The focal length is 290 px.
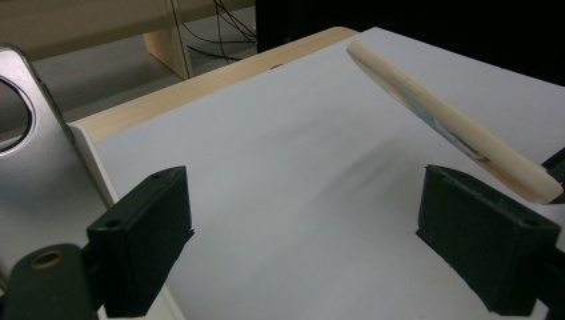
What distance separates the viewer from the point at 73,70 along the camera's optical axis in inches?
74.95

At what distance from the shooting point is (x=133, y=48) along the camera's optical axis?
2.119 metres

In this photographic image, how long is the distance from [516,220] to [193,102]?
393mm

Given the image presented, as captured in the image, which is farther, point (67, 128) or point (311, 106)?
point (311, 106)

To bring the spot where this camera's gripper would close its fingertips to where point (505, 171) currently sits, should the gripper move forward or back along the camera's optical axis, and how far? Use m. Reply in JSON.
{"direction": "forward", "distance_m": 0.051}

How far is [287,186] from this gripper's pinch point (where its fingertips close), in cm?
18.0

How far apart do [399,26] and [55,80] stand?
201.2 cm

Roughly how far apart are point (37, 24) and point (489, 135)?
5.429 ft

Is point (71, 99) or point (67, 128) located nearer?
point (67, 128)

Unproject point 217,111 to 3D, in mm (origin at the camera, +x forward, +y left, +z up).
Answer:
(387, 86, 65)

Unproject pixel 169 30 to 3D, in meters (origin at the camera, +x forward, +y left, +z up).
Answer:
(1.591, 0.621, 0.720)

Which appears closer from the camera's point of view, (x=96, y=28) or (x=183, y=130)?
(x=183, y=130)

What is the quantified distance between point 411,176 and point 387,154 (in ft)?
0.127

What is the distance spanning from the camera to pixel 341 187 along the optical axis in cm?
29.2

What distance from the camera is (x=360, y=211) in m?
0.270

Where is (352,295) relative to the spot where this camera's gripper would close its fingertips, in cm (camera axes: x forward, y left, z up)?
(10.1, -4.3, -9.3)

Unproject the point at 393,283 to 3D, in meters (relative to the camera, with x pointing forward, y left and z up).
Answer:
(0.221, -0.086, -0.095)

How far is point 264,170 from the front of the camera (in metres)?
0.308

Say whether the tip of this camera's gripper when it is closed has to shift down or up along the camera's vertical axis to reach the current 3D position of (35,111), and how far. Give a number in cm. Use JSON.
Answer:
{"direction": "up", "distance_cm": 4.1}

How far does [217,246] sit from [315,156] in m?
0.144

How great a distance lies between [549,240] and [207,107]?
0.379 meters

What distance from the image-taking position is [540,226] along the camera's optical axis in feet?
0.204

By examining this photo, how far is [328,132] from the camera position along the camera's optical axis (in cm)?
35.5

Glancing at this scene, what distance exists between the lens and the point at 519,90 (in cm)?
42.3

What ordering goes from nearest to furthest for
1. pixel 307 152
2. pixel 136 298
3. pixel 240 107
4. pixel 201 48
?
pixel 136 298 < pixel 307 152 < pixel 240 107 < pixel 201 48

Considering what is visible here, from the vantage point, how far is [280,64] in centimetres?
53.0

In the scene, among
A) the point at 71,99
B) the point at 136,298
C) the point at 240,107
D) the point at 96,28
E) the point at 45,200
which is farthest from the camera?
the point at 71,99
